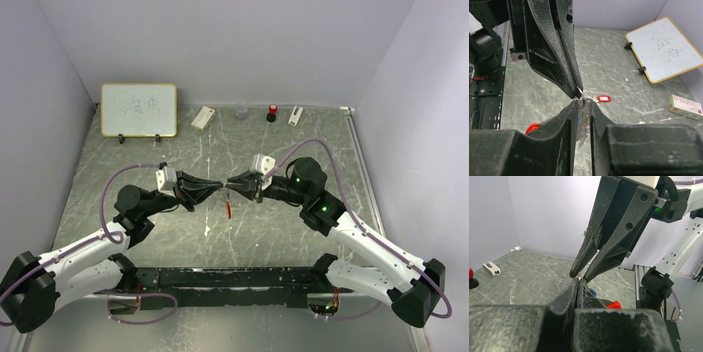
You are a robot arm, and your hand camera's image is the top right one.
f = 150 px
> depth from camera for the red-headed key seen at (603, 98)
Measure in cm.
52.2 centimetres
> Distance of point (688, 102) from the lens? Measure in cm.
55.2 centimetres
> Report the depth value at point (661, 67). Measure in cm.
59.7 centimetres
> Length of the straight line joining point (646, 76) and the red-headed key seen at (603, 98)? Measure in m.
0.241 metres
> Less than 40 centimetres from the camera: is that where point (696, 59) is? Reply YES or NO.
NO
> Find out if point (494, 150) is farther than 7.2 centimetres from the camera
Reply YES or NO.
NO
